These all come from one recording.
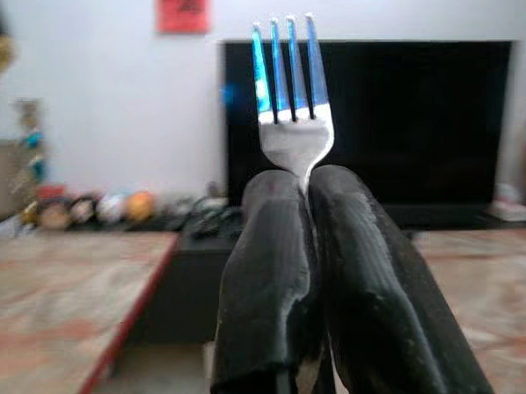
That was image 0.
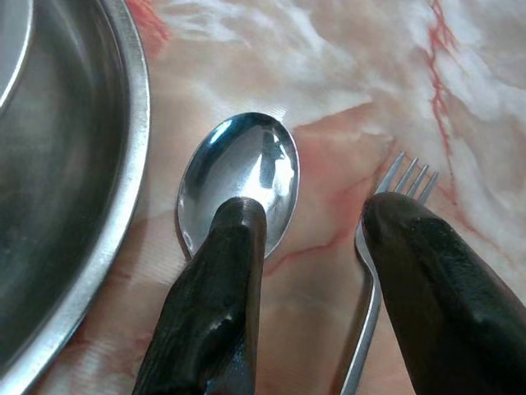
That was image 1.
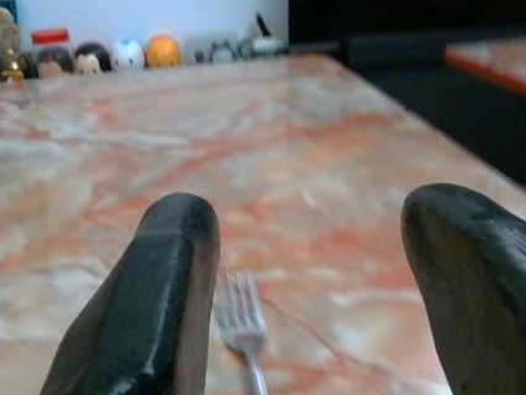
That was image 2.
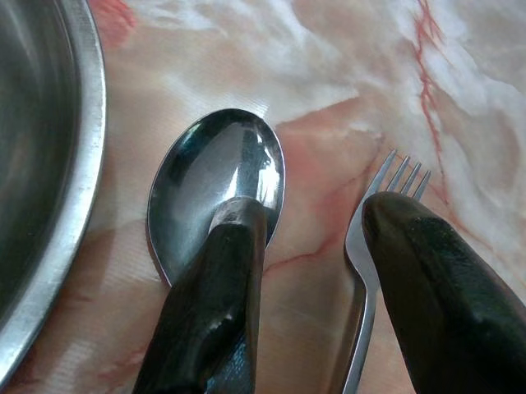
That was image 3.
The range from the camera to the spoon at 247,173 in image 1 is 13.2 cm.
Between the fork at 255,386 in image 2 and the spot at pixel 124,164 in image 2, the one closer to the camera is the fork at 255,386 in image 2.
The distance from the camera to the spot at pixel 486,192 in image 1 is 18.1 cm.
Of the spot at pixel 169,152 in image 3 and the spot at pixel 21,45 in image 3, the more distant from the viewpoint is the spot at pixel 169,152 in image 3.
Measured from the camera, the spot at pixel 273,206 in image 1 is 13.4 cm away.
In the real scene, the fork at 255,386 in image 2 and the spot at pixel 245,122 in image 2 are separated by 41.1 cm, point to point.
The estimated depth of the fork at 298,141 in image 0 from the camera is 11.0 cm.
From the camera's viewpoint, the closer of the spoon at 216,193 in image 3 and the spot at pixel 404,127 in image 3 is the spoon at 216,193 in image 3.
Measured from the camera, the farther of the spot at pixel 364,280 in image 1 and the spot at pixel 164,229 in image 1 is the spot at pixel 364,280 in image 1.
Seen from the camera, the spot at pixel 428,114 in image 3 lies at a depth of 18.0 cm.
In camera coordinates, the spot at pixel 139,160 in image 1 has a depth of 8.6 cm.
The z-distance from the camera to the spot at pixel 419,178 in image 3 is 15.9 cm.
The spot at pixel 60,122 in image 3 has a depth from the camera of 8.4 cm.
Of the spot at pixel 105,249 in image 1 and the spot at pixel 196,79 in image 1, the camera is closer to the spot at pixel 105,249 in image 1.
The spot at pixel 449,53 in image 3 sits 21.2 cm from the camera.
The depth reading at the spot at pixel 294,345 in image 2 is 27.4 cm.
